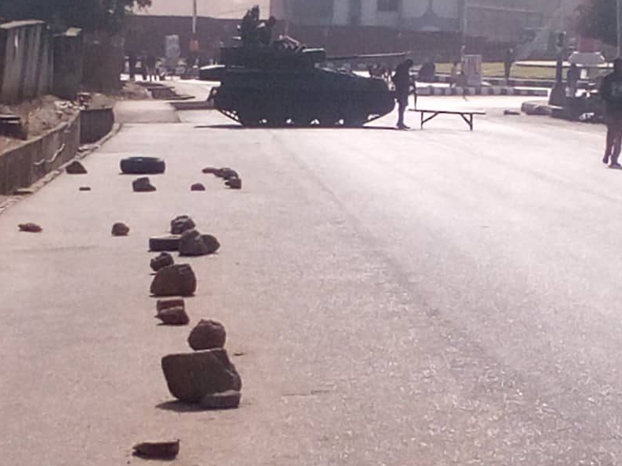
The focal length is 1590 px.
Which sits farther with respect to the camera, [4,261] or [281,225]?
[281,225]

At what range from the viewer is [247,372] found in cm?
818

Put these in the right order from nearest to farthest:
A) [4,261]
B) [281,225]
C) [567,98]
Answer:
[4,261] → [281,225] → [567,98]

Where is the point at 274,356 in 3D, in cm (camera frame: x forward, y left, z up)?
(861, 20, -67)

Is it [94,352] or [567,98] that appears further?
[567,98]

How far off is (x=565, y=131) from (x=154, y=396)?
3233cm

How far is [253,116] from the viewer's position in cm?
3939

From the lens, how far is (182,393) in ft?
24.6

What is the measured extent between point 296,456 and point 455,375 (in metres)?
1.82

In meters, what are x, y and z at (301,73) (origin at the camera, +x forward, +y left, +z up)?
(39.26, 0.23, 3.94)

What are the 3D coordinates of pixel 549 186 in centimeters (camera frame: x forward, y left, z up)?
(2029, -304, 60)

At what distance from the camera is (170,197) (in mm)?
18254

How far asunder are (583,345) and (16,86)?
79.2 feet

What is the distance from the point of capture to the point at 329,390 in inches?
304

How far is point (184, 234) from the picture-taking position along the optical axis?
1303 centimetres

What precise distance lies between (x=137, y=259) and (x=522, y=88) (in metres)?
60.7

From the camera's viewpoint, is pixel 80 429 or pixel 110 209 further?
pixel 110 209

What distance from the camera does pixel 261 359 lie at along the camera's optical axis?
8526 millimetres

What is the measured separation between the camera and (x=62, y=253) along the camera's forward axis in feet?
42.8

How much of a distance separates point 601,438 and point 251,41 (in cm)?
3458

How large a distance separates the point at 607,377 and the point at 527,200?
33.4 feet

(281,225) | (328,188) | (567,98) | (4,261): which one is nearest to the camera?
(4,261)

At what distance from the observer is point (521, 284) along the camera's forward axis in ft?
37.3
